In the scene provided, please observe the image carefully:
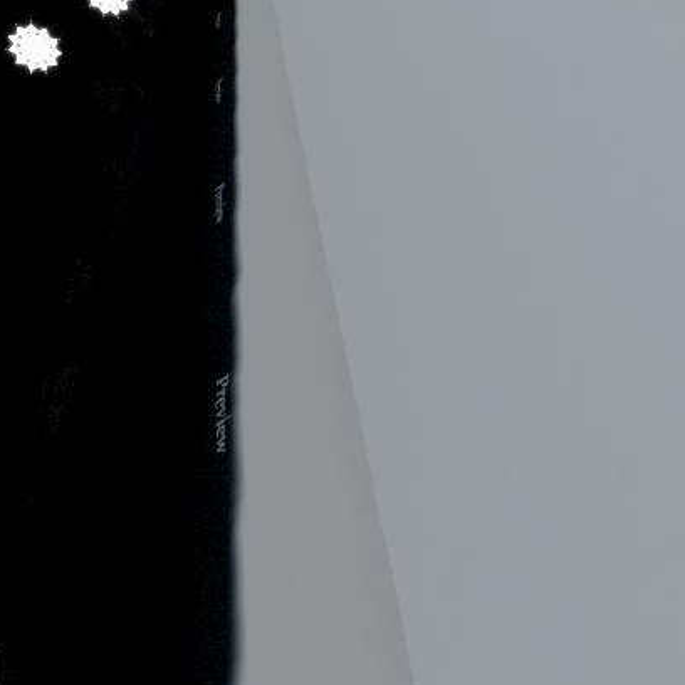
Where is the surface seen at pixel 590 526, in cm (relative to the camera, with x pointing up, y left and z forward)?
(-63, -86, 186)

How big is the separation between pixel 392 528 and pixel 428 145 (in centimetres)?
222

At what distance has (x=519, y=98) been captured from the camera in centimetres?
289

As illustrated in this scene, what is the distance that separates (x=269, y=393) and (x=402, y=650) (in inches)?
72.6

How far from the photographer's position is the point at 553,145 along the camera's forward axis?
8.52ft

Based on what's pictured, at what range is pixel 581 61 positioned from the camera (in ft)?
8.81

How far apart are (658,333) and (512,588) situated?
1066mm

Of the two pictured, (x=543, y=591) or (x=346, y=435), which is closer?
(x=543, y=591)

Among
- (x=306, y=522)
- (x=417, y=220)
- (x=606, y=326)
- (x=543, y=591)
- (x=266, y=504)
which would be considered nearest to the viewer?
(x=543, y=591)

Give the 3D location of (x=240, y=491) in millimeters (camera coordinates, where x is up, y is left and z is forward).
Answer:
(-938, 638, 3717)

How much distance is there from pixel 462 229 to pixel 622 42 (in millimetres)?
1319

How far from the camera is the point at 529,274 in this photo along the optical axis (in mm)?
2385

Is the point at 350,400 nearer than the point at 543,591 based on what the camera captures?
No

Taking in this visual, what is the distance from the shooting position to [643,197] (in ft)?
7.09

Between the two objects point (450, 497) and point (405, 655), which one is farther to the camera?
point (405, 655)

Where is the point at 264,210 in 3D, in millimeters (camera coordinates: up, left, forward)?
(1263, 723, 5059)

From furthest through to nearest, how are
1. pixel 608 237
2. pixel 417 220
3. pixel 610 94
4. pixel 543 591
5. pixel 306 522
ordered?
pixel 306 522, pixel 417 220, pixel 610 94, pixel 608 237, pixel 543 591

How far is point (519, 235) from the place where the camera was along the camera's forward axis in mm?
2497

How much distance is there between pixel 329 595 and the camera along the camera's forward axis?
297 cm

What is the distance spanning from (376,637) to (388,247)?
1959 millimetres

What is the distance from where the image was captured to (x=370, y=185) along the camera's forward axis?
3420 mm

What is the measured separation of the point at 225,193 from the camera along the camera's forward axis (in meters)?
5.73

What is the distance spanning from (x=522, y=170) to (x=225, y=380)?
108 inches
